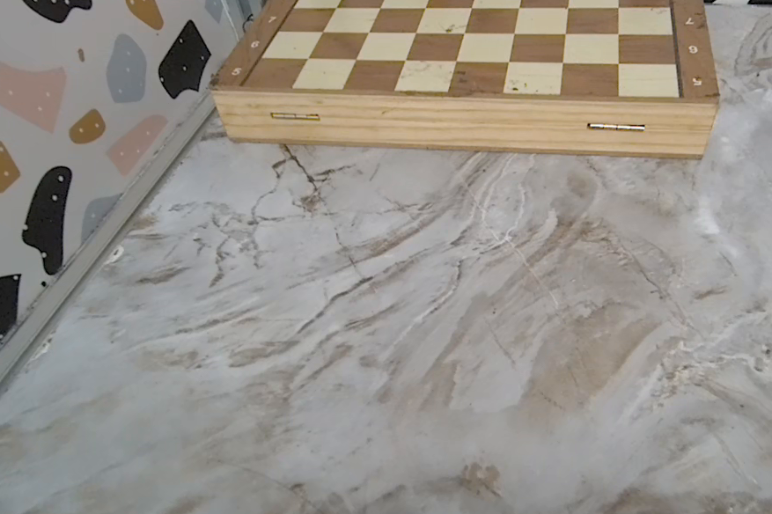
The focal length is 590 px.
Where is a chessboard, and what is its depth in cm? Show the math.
Location: (441, 59)
Opposite edges: (224, 62), (714, 62)
Apparent size = 714 - 224 = 490 px
True size ≈ 24.5 cm
Distance from the camera = focal length · true size / apparent size = 590 · 24.5 / 490 = 29.5 cm
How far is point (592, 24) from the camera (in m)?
0.304
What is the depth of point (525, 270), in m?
0.242
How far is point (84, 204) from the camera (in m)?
0.338
